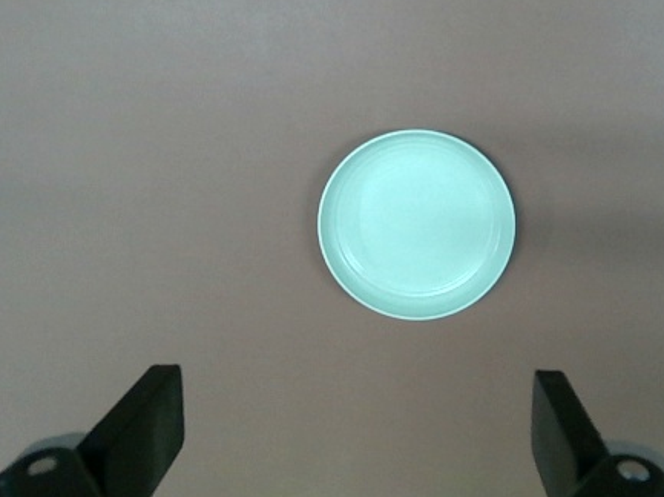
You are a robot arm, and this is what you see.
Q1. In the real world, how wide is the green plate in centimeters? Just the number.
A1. 19.9

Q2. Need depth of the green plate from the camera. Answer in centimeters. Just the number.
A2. 61.9

